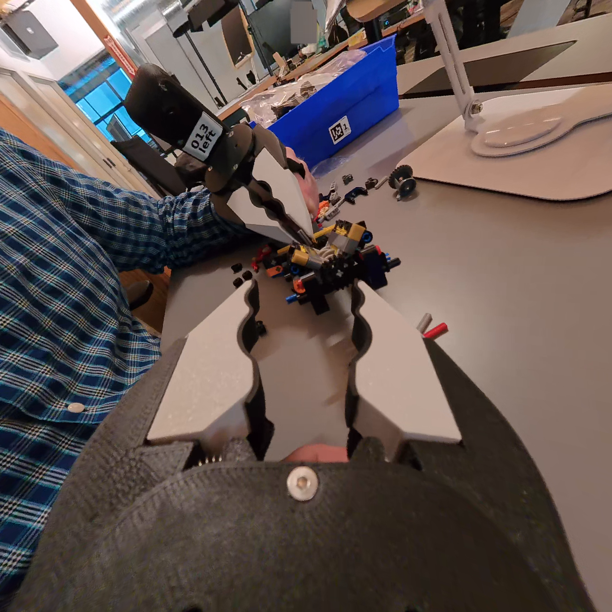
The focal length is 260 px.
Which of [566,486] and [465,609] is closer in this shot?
[465,609]

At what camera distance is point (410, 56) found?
2869 mm

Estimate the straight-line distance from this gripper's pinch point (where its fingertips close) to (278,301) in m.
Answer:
0.14

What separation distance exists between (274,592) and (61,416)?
0.864ft

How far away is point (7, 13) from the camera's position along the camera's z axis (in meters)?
3.72

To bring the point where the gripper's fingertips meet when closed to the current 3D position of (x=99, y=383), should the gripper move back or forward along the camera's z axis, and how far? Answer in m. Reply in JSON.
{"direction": "forward", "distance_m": 0.098}

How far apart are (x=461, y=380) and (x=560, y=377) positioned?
10.4 cm

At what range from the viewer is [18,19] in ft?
12.44

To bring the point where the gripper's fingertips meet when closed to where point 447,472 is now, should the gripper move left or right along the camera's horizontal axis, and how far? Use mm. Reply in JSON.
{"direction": "right", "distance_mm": 30}

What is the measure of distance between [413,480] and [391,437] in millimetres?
15

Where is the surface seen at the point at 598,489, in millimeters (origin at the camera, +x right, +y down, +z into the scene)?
(120, 75, 105)

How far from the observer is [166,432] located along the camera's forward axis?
0.203 ft

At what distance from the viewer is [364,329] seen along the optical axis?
10.0 cm

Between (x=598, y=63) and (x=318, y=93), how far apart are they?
0.35 meters

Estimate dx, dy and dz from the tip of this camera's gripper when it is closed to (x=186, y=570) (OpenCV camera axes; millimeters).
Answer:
(-19, 55, -113)

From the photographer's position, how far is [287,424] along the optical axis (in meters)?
0.19

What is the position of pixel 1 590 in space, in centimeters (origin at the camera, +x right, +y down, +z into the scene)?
(-18.7, 17.5, 15.8)

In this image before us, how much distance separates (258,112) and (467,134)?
39.6 centimetres

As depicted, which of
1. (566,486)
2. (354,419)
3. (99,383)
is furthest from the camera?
(99,383)

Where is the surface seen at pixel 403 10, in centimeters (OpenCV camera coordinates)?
(71.3, -216.0, 188.0)

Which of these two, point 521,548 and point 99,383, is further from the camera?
point 99,383

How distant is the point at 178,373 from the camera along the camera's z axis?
0.08 metres

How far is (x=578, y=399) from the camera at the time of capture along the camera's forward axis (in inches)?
4.91

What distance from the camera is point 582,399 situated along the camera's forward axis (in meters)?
0.12

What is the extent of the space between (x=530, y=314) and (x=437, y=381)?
0.430 ft

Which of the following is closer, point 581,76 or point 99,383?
point 99,383

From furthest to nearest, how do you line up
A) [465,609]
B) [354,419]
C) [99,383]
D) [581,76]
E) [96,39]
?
[96,39] > [581,76] > [99,383] > [354,419] > [465,609]
